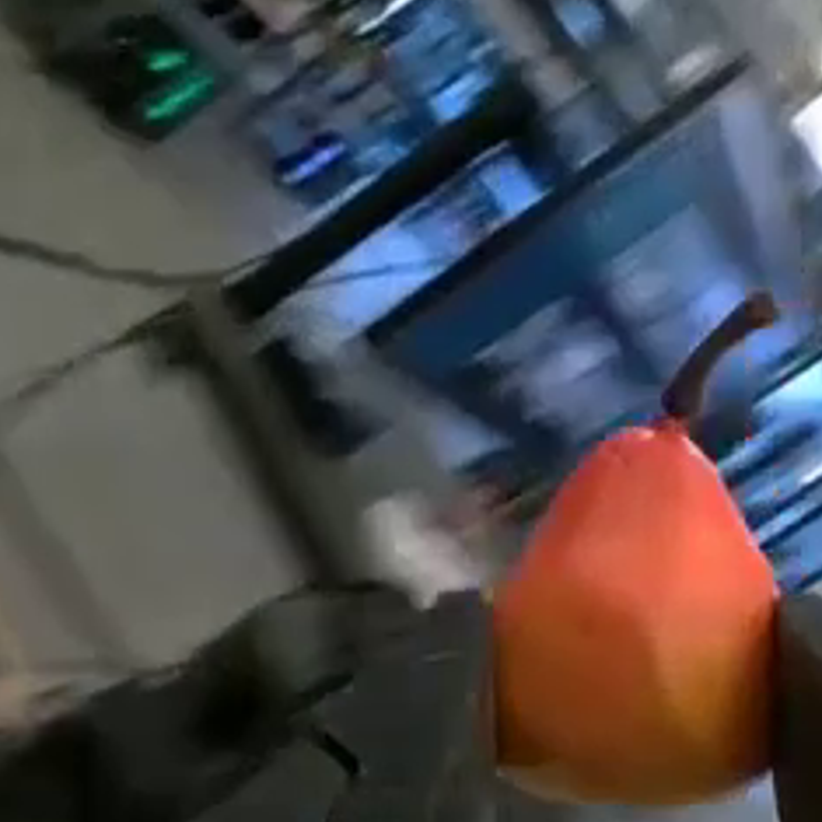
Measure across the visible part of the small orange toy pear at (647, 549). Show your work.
True size ~ 2.2 cm
Edge pixels: (526, 549), (757, 549)
Apparent size = 757 - 526 = 231 px
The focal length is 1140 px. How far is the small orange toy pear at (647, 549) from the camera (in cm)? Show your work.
Distance = focal length * true size / apparent size = 1140 * 2.2 / 231 = 10.9 cm
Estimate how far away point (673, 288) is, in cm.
121.4
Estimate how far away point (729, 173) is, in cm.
106.6
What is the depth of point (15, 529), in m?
2.32
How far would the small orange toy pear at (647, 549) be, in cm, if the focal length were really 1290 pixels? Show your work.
Distance = focal length * true size / apparent size = 1290 * 2.2 / 231 = 12.3 cm
